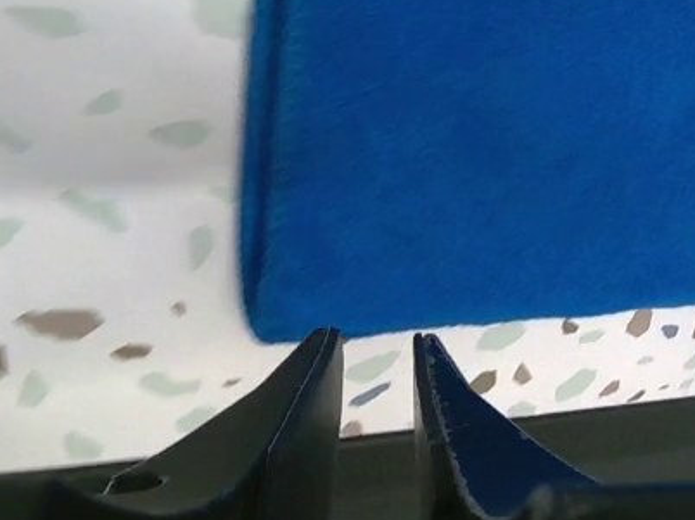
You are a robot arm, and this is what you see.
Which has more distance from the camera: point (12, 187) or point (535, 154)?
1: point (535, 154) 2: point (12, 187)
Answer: 1
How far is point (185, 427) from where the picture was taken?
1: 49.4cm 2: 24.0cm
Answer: 2
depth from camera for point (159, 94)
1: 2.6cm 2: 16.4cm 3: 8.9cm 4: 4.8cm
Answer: 2
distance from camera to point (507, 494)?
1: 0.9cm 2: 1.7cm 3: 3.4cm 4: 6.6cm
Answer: 4
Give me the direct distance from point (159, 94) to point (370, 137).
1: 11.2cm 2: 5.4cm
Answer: 2
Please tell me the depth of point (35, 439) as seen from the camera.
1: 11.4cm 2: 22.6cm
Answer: 2
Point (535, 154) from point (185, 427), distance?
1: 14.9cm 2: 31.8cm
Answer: 1
